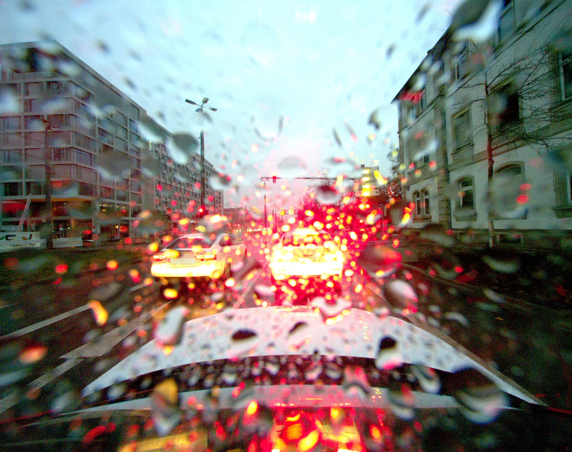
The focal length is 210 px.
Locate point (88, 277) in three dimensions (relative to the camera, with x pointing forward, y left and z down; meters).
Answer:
(7.10, 6.68, 1.74)

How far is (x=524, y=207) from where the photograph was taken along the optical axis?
893 centimetres

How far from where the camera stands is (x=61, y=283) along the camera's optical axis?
250 inches

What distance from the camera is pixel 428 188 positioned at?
48.6ft

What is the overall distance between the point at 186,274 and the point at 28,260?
1475 centimetres

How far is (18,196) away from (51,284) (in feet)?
183

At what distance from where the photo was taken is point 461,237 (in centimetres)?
1240

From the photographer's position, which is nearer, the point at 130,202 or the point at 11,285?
the point at 11,285

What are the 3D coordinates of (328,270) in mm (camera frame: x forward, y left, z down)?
(4925, -889, 1042)

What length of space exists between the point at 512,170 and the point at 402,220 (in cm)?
651

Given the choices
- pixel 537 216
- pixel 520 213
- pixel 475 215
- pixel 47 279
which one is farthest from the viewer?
pixel 475 215

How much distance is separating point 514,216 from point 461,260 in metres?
6.22

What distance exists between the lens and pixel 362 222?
73.5 m

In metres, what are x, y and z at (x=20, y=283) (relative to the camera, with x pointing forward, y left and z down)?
(5.77, 7.27, 1.56)

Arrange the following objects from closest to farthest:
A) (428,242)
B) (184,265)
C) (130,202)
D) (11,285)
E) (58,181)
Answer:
(184,265)
(11,285)
(428,242)
(58,181)
(130,202)

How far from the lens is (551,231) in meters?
7.96

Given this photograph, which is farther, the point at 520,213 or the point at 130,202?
the point at 130,202

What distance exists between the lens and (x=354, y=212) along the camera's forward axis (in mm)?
16571

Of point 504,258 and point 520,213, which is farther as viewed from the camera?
point 520,213

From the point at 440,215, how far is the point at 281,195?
57.5 m

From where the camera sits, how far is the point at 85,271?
24.2 ft

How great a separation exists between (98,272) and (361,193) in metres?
15.6

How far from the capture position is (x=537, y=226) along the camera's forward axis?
27.8ft
